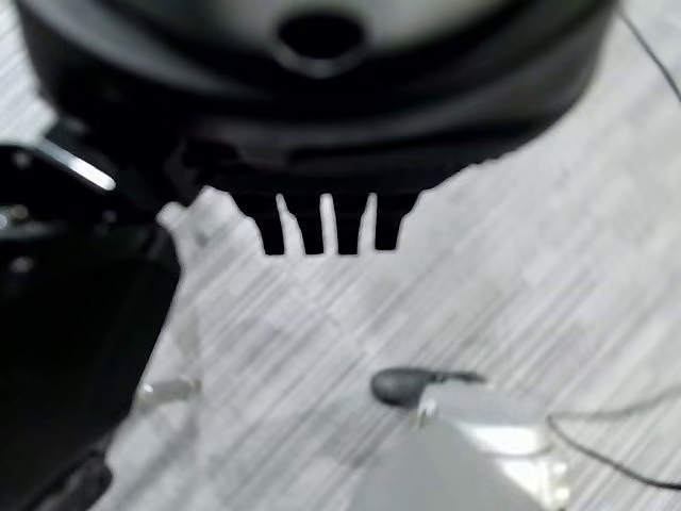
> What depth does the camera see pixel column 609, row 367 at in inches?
21.4
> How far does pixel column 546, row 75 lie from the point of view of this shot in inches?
2.3
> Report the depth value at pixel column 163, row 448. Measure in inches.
22.7
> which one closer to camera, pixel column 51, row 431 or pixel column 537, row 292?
pixel column 51, row 431
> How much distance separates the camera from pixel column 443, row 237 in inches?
24.3
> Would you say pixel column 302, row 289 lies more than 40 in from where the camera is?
no
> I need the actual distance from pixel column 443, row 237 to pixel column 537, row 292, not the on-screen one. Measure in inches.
7.6
